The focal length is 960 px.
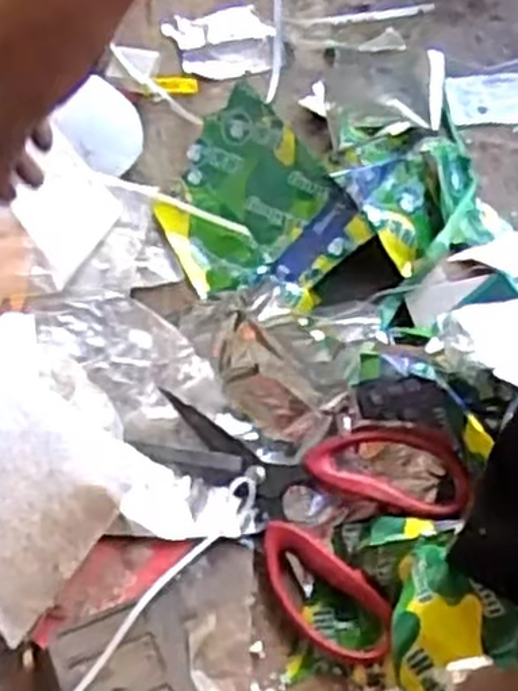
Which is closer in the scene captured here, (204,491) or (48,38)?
(48,38)

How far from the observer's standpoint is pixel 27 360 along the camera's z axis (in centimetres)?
59.4

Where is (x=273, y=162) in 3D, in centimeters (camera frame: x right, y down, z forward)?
(1.1, -12.8, 66.4)

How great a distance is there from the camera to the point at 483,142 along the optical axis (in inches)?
29.34

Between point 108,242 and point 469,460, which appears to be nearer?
point 469,460

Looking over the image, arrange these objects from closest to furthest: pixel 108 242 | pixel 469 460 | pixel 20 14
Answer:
pixel 20 14, pixel 469 460, pixel 108 242

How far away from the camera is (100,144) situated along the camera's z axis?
72.0 centimetres

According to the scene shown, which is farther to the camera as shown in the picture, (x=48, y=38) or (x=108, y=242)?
(x=108, y=242)

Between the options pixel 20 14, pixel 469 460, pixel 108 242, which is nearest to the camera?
pixel 20 14

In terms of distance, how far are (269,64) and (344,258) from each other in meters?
0.234

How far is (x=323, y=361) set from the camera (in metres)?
0.610

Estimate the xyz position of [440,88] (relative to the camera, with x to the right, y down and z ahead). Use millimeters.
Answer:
(144, -205, 749)

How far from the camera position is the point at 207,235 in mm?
694

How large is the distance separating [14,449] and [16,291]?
137mm

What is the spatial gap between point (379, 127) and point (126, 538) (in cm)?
37.7

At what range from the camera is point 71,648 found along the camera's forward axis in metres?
0.529

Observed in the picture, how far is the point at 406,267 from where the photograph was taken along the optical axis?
0.662m

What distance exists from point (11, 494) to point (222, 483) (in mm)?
126

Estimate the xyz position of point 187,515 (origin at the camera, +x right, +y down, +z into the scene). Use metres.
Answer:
(-0.043, 0.103, 0.586)

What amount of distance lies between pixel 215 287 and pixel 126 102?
0.562 ft

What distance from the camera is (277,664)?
558 mm

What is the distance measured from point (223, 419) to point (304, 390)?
0.060m

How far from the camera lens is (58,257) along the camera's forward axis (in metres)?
0.671
